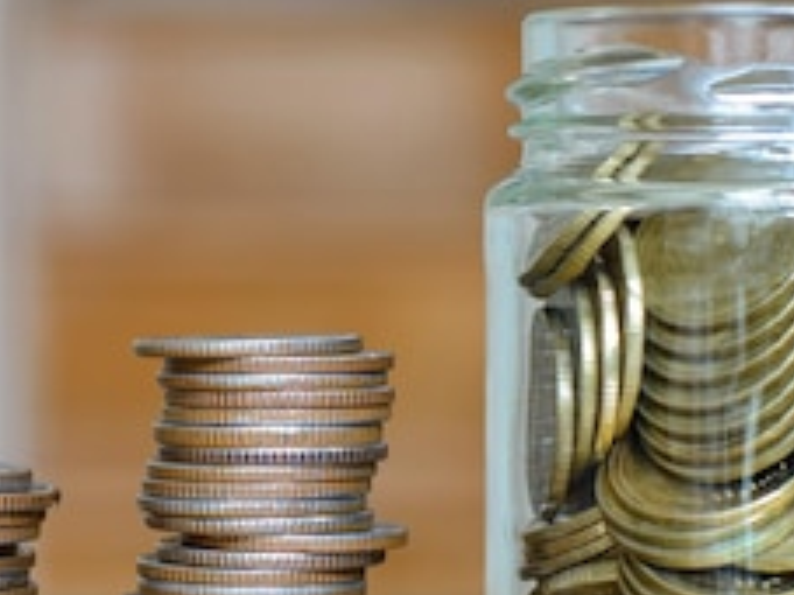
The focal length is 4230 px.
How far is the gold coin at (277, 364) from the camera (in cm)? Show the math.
Edges: (159, 374), (394, 362)
Physical size ≈ 2.4 cm
Apparent size = √((394 − 159)² + (374 − 362)²) = 235 px
Depth = focal length × physical size ÷ apparent size = 4230 × 2.4 ÷ 235 = 43.2 cm
